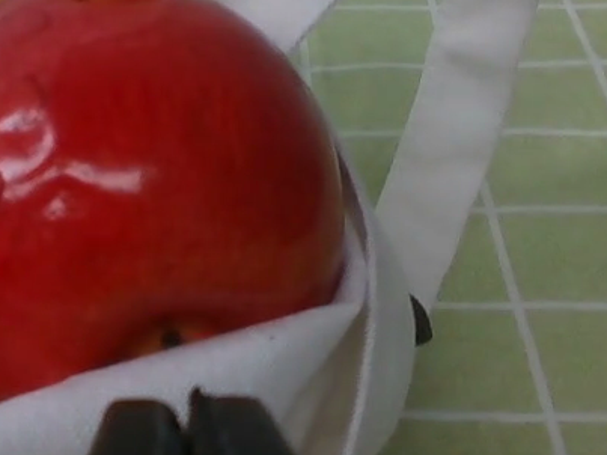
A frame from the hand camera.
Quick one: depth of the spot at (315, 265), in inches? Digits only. 9.1
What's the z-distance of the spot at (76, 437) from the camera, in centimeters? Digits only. 21.6
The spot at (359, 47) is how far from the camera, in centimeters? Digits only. 48.6
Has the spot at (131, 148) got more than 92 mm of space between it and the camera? yep
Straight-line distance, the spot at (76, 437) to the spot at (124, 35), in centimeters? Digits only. 6.4
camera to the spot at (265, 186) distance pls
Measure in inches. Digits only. 8.4
